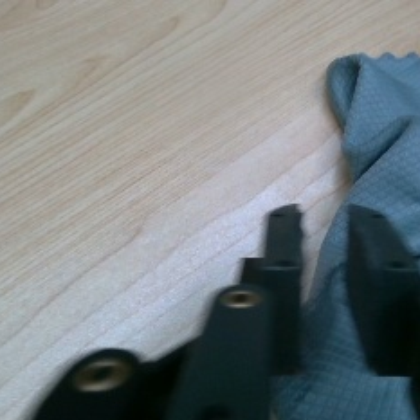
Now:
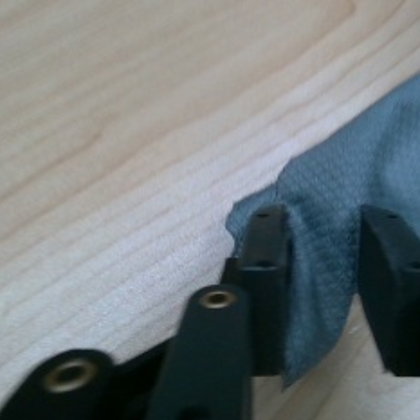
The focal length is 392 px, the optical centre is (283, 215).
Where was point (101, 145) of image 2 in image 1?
[143, 240]
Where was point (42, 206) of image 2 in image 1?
[90, 306]
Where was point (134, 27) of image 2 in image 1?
[166, 116]
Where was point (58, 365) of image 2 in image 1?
on the gripper
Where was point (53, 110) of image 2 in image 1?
[93, 205]
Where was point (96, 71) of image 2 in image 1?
[133, 162]
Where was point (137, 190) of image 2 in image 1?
[182, 286]
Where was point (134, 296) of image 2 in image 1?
hidden
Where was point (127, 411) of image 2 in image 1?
on the gripper
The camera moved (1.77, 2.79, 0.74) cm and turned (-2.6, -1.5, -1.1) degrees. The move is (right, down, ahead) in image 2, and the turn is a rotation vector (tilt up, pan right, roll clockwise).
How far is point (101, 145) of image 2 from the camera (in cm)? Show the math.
Match in image 1: (143, 240)
Lens distortion: small
Corrected for the turn = (143, 240) rotated by (2.6, 1.5, 1.1) degrees = (154, 219)
Disparity in y = 219 − 145 = 74 px
Pixels from centre = 219 − 215 = 4 px
Depth = (focal length × move down − pixels from centre × move ahead) / disparity = (392 × 2.79 − 4 × 0.74) / 74 = (1093.68 − 2.96) / 74 = 1090.72 / 74 = 14.7 cm
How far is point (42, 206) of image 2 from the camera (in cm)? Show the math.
Match in image 1: (90, 306)
Lens distortion: small
Corrected for the turn = (90, 306) rotated by (2.6, 1.5, 1.1) degrees = (103, 283)
Disparity in y = 283 − 206 = 77 px
Pixels from centre = 283 − 215 = 68 px
Depth = (focal length × move down − pixels from centre × move ahead) / disparity = (392 × 2.79 − 68 × 0.74) / 77 = (1093.68 − 50.32) / 77 = 1043.36 / 77 = 13.6 cm
